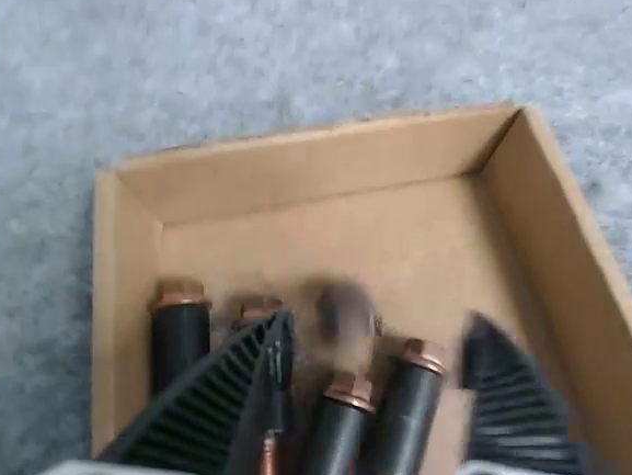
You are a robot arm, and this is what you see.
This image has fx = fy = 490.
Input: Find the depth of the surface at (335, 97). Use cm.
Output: About 23.8 centimetres
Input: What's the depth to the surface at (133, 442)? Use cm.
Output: About 8.0 centimetres
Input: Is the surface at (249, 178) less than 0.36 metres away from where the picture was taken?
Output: Yes
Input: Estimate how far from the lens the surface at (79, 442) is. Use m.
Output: About 0.169 metres
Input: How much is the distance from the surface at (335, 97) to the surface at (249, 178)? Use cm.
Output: About 7.8 centimetres
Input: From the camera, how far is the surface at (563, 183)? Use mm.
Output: About 167 millimetres
